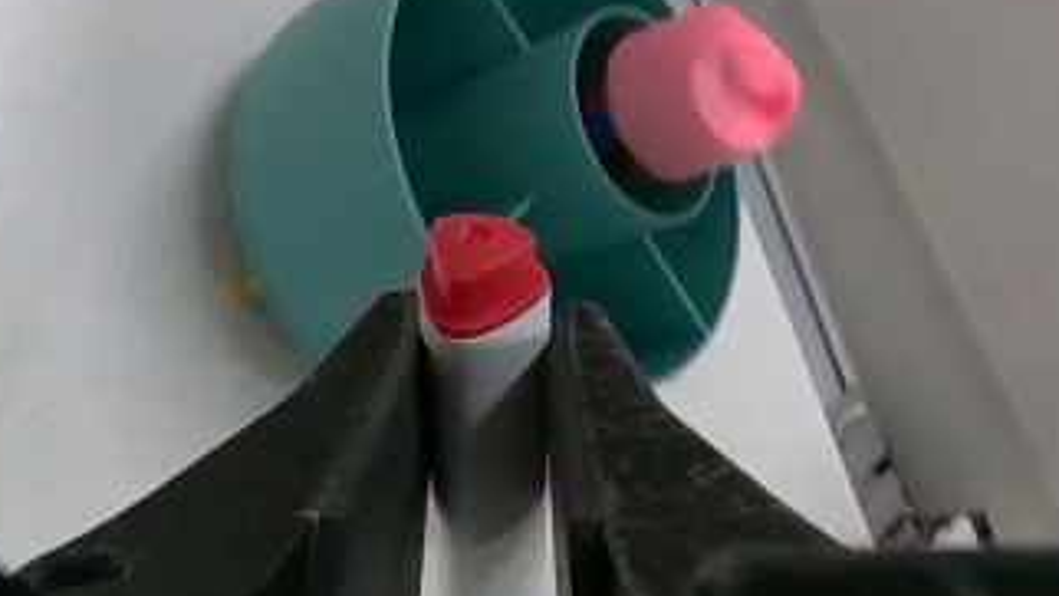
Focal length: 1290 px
I'm about to grab the pink-capped glue stick. How wide is it? Roughly is fine.
It's about 2 inches across.
What's the camera depth reading for the teal divided cup? Roughly is fine.
Roughly 13 inches from the viewpoint.
